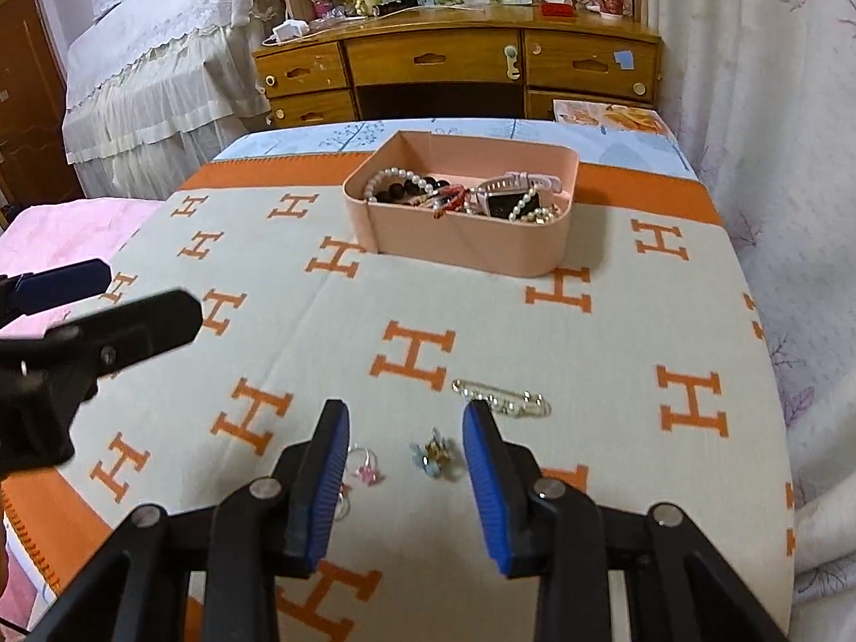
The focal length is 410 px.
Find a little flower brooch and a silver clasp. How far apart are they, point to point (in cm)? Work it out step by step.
Little flower brooch: pixel (434, 456), depth ≈ 19.9 cm
Silver clasp: pixel (504, 399), depth ≈ 21.3 cm
Gap in the image plane ≈ 4.7 cm
Depth gap = 21.3 − 19.9 = 1.4 cm
Distance = √(gap in the image plane² + depth gap²) = √(4.7² + 1.4²) = 4.9 cm
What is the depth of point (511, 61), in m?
0.86
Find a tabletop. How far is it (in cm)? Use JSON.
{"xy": [536, 351], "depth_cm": 23.3}
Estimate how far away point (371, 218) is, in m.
0.30
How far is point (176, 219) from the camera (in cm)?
44.0
